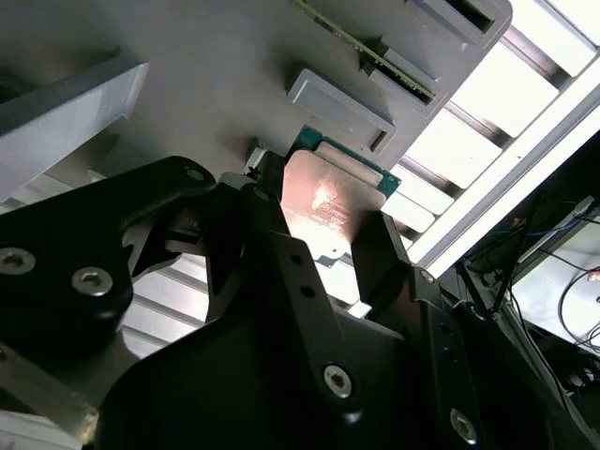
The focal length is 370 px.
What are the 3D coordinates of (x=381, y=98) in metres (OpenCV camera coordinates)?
(0.043, -0.065, 0.193)

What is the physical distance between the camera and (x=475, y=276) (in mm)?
1320

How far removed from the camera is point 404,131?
0.204 metres

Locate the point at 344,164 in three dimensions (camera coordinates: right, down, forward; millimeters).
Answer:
(17, -22, 140)

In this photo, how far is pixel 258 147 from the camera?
202mm

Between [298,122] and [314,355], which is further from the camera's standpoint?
[298,122]

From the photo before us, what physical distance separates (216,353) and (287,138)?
0.158 meters

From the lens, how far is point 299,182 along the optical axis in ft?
0.463

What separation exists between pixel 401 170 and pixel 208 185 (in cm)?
15.0

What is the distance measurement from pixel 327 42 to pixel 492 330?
0.146m

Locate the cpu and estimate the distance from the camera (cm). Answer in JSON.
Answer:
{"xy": [330, 201], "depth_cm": 14.6}

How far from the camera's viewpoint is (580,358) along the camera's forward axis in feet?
5.034

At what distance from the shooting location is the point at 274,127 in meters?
0.204

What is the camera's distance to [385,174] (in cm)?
14.3

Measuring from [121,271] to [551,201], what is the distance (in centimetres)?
133.3

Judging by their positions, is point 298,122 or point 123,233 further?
point 298,122

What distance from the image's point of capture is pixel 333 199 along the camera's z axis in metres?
0.146

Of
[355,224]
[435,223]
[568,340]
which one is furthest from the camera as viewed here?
[568,340]
